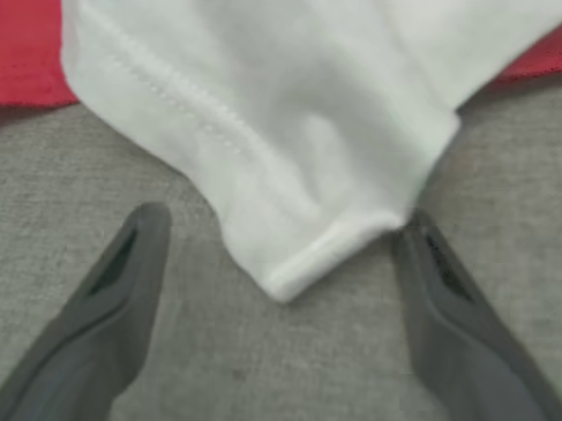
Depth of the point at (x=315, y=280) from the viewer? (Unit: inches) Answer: 4.1 inches, roughly.
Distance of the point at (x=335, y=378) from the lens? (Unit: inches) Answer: 3.7 inches from the camera.
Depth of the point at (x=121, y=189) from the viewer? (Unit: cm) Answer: Its depth is about 12.8 centimeters.
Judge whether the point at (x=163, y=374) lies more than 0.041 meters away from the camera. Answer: Yes
